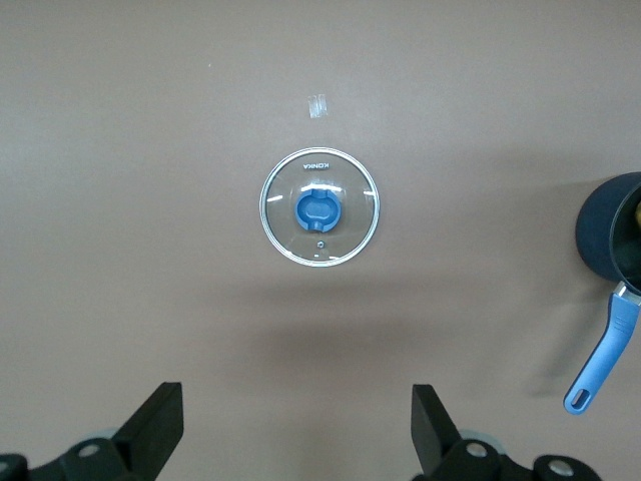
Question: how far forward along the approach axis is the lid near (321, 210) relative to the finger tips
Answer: 370 millimeters more.

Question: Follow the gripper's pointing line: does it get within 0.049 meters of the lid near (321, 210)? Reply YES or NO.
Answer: NO.

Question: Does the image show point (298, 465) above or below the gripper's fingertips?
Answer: In the image, point (298, 465) is below the gripper's fingertips.

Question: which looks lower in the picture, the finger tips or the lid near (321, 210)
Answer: The finger tips are lower in the picture.

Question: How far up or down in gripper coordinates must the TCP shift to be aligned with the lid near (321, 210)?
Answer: The gripper should go 76 millimeters up.

